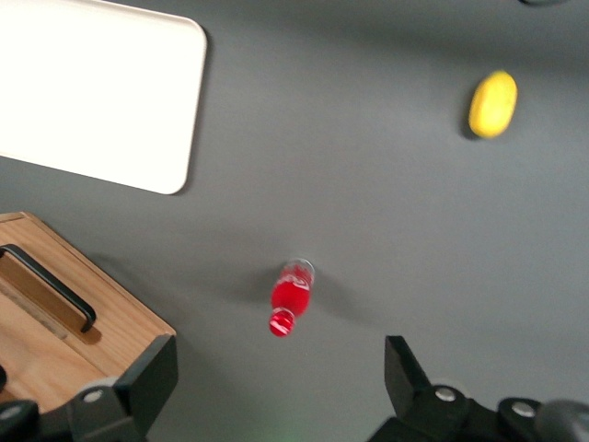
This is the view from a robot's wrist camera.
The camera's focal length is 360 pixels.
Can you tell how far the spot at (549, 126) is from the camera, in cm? 51.9
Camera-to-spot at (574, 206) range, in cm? 53.6
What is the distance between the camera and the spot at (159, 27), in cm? 53.8
